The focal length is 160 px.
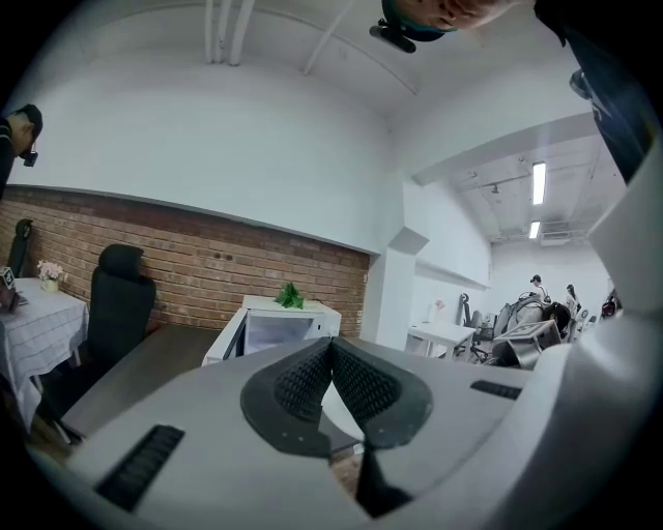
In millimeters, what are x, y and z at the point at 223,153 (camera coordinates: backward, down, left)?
(-668, -617, 609)

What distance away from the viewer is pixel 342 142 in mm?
1082

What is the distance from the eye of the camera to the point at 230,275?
805mm

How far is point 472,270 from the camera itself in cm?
260.7

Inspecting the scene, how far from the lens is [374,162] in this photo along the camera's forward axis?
124.7 centimetres

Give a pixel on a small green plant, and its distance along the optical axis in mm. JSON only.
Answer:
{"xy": [290, 296], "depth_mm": 678}

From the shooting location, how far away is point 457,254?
212.2 centimetres

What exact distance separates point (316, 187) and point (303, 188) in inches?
3.77

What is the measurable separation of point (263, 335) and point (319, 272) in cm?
54.4

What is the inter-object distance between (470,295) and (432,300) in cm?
218.9

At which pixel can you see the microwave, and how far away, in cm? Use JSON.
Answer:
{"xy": [275, 330], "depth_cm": 81.5}

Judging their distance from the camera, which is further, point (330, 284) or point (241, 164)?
point (330, 284)

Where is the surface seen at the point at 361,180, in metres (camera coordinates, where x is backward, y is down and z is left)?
(-1.146, -0.656, -0.235)

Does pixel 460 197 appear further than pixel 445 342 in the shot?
Yes

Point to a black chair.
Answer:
[119, 301]

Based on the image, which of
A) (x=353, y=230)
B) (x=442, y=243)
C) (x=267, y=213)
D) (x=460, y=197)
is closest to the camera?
(x=267, y=213)

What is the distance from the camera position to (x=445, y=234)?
1925 millimetres

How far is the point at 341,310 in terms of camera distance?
1161 millimetres

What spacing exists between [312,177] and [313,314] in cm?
83.0

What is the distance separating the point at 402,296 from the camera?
1233 mm
